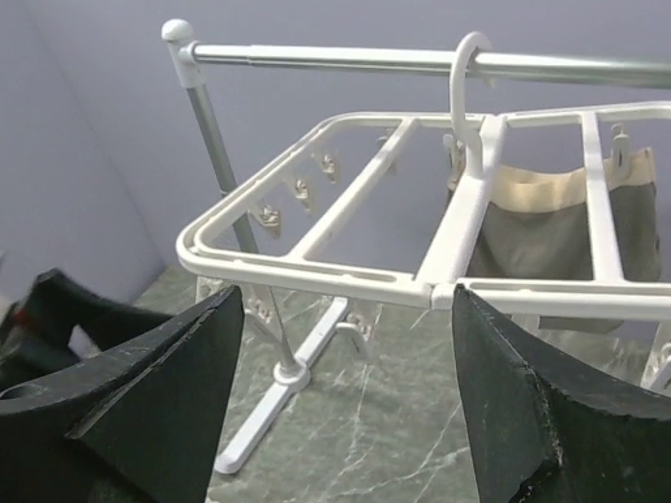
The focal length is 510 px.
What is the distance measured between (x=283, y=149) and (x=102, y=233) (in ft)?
1.531

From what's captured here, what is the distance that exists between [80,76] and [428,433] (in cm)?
86.3

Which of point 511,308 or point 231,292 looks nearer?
point 231,292

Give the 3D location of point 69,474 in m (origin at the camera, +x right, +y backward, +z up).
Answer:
(-0.034, -0.067, -0.028)

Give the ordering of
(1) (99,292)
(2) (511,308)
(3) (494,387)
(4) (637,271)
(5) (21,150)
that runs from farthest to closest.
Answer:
(1) (99,292), (5) (21,150), (4) (637,271), (2) (511,308), (3) (494,387)

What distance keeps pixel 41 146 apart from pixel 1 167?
79mm

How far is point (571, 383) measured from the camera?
0.258 ft

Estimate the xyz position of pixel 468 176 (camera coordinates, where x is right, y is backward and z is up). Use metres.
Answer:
(0.108, -0.408, 0.061)

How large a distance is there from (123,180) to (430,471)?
83.1 cm

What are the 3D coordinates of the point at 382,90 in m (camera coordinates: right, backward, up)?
(0.065, -0.705, 0.224)

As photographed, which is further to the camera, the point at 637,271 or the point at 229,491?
the point at 229,491

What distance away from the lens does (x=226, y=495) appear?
739 millimetres

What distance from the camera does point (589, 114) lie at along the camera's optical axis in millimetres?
473

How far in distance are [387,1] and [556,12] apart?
0.202m

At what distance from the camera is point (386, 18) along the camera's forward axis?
637 mm

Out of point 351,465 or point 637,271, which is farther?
point 351,465

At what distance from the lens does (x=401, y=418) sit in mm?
770

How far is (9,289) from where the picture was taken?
2.992ft

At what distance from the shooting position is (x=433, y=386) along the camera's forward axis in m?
0.801

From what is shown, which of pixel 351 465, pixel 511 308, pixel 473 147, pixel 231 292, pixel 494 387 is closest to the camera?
pixel 494 387

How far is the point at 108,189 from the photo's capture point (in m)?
1.071

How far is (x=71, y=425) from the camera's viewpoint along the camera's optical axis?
2.66 inches

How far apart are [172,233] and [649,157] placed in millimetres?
935
